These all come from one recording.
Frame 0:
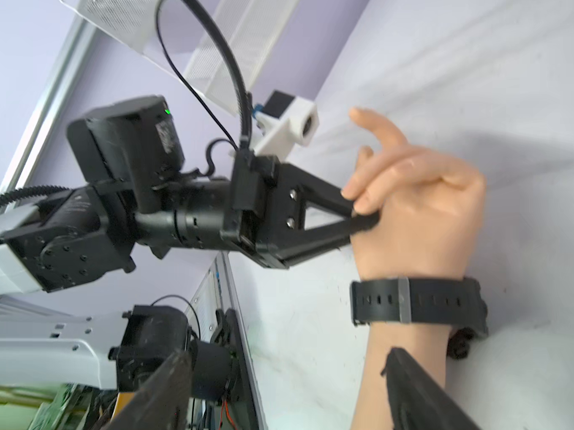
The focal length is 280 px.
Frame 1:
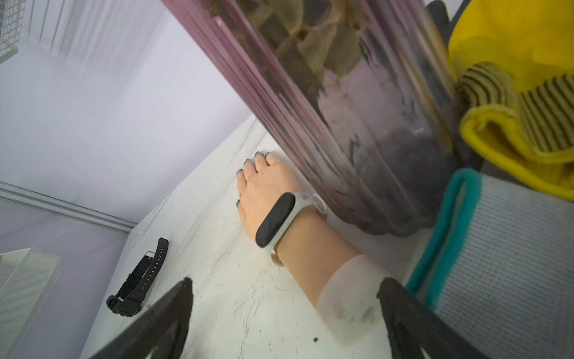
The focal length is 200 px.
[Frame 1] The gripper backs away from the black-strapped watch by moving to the right.
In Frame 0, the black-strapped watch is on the right.
